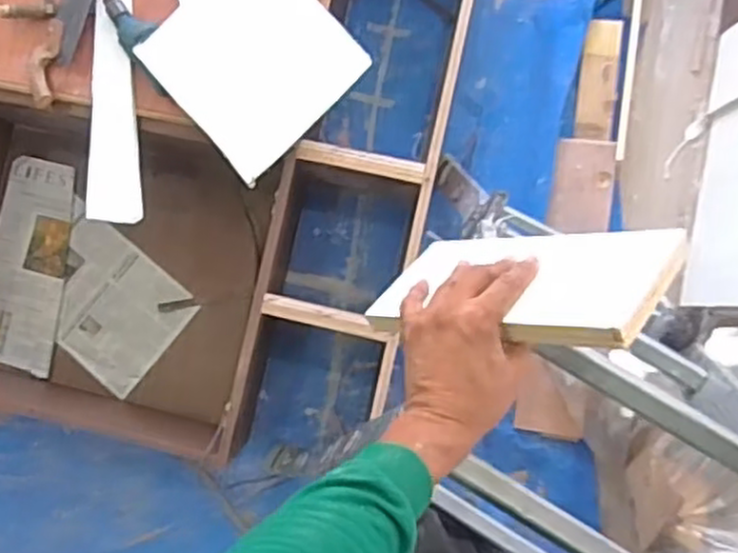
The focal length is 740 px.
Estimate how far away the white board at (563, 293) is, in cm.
62.5
